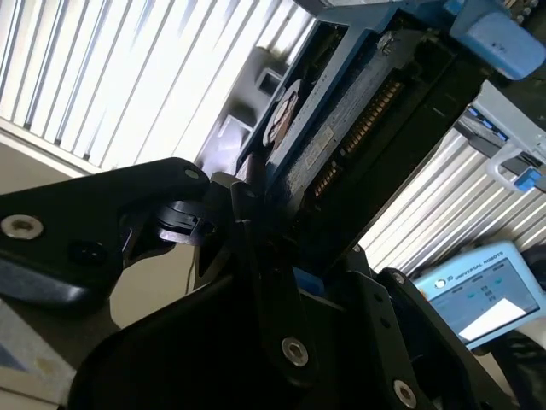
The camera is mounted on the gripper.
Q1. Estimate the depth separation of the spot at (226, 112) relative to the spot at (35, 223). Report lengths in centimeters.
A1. 36.8

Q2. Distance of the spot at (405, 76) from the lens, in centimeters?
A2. 9.3

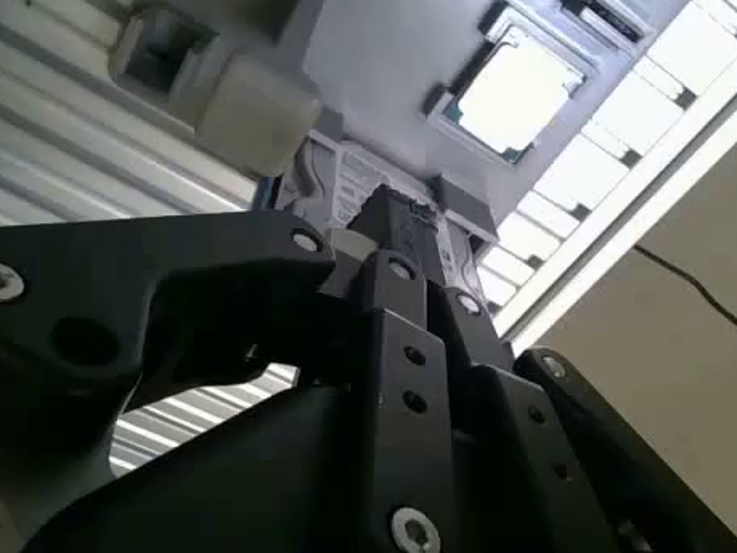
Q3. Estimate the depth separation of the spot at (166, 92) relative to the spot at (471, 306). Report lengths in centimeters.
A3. 15.0

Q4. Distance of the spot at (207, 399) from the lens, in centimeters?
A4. 44.5

